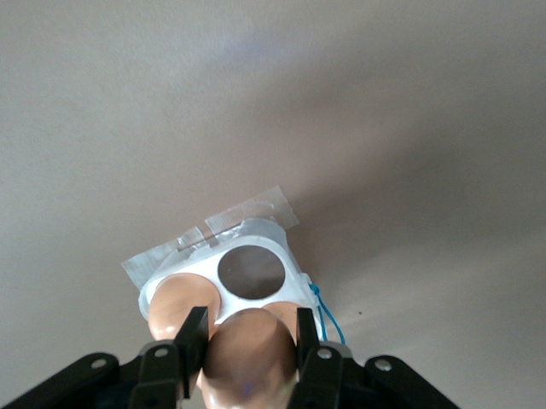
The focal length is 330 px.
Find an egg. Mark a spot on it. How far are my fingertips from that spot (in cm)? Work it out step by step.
Where the fingertips would meet: at (253, 325), depth ≈ 16.4 cm
Egg: at (182, 291), depth ≈ 18.8 cm
Ahead = object depth - fingertip depth = 18.8 - 16.4 = 2.4 cm
Right of the fingertips ≈ -4.2 cm
Down from the fingertips ≈ -1.1 cm
Straight-line distance = √(ahead² + right² + down²) = √(2.4² + (-4.2)² + (-1.1)²) = 5.0 cm
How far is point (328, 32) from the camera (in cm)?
18.0
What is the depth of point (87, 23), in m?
0.18
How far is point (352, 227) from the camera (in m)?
0.22
